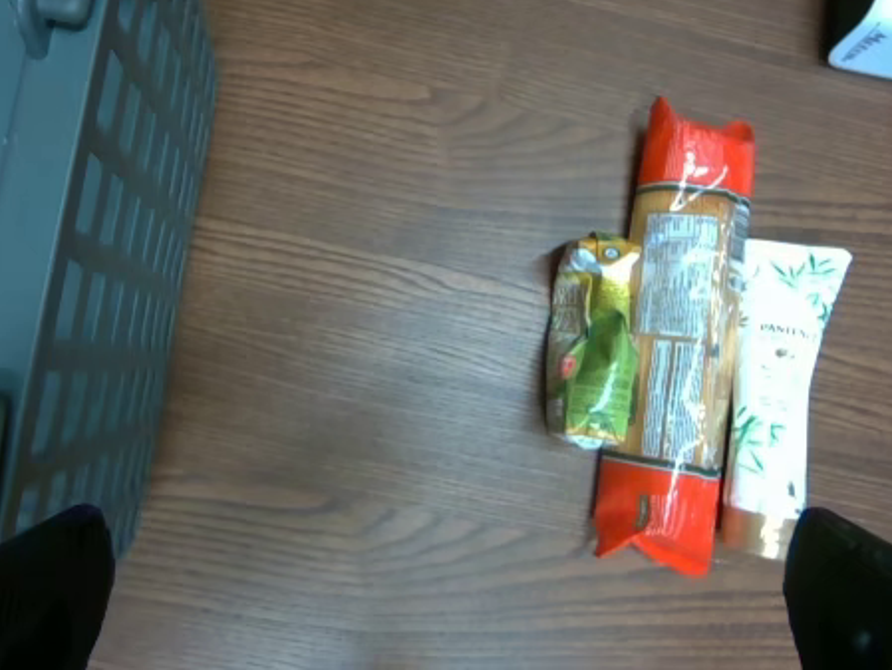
Q: lateral offset of the tube at (797, 273) from the end effector's fingertips. Give it in cm. A rough figure will do. Answer in a sentence.
Answer: The lateral offset of the tube at (797, 273) from the gripper fingertips is 24 cm to the right.
After going 17 cm forward, am I still short of the tube at (797, 273)? Yes or no?
Answer: Yes.
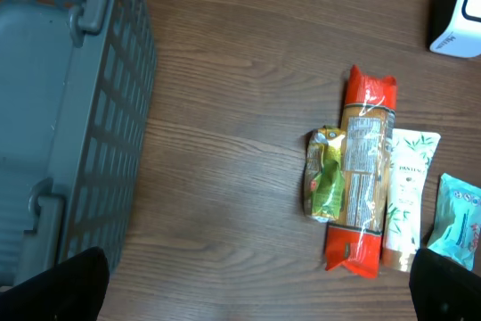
Q: lateral offset of the green packet at (323, 186) from the end effector's fingertips. Give it in cm. A rough figure will do. Answer in a sentence.
Answer: The lateral offset of the green packet at (323, 186) from the gripper fingertips is 9 cm to the right.
After going 50 cm forward, am I still short of the green packet at (323, 186)? Yes or no?
Answer: No.
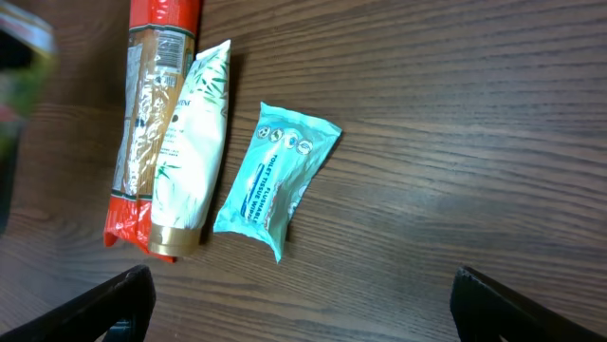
After going 40 cm forward, am I still short of the teal pouch at (296, 137)? Yes or no?
Answer: No.
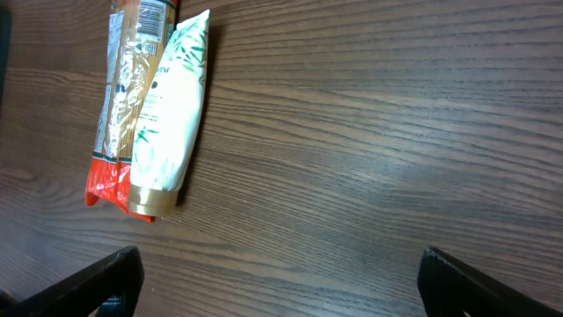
After going 51 cm forward, am I still short of the tube at (171, 113)? Yes or no?
Answer: No.
